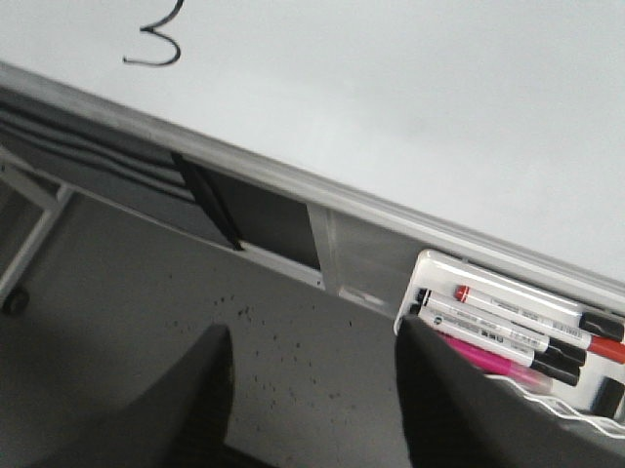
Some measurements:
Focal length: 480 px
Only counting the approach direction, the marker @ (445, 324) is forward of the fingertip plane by 10.3 in.
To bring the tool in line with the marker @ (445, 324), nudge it right.
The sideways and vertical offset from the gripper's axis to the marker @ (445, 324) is 4.6 in to the right and 6.2 in down.
